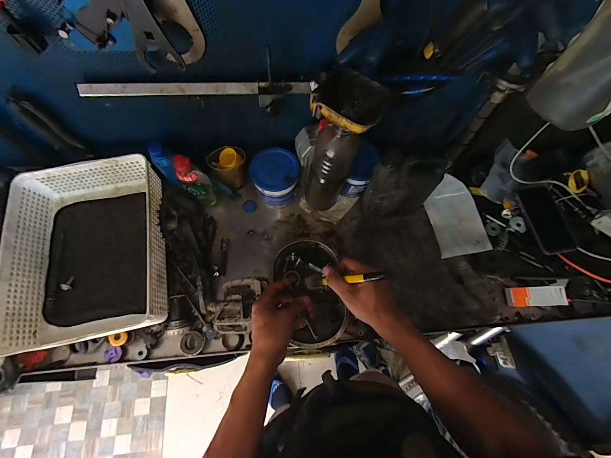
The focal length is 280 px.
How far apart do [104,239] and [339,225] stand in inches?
19.77

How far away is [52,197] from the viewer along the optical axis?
0.584 m

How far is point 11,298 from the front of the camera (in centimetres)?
47.5

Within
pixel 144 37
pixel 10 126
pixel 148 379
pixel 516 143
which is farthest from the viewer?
pixel 148 379

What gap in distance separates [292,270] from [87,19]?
1.632ft

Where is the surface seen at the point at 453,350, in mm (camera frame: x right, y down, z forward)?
(546, 447, 998)

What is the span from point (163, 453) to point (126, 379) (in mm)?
347

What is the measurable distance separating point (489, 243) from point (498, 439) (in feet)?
1.185

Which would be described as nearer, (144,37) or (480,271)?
(144,37)

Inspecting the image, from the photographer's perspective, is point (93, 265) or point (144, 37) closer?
point (144, 37)

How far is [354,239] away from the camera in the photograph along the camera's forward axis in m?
0.636

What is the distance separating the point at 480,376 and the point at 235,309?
2.914ft

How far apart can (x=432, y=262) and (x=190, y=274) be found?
1.746ft

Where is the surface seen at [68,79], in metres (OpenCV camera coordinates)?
(-0.368, -0.233, 0.438)

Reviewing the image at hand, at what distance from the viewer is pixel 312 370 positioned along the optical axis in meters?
1.276

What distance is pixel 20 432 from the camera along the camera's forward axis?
45.63 inches

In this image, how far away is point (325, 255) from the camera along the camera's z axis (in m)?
0.616

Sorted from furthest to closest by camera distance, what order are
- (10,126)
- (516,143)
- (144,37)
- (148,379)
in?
(148,379)
(516,143)
(10,126)
(144,37)

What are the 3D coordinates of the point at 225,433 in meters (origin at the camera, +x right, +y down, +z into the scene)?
(-0.101, 0.260, 0.348)

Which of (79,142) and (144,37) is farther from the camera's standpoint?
(79,142)

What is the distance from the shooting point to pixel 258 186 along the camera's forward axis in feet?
1.920

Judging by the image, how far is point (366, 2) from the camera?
36.6 centimetres

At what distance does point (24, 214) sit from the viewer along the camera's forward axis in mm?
527
